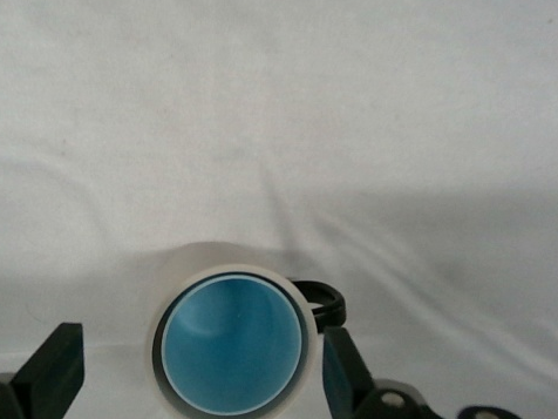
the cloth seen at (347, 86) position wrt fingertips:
10.0 centimetres right, 11.8 centimetres up and 20.0 centimetres forward.
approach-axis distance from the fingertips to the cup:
13.6 centimetres.
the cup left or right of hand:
Right.
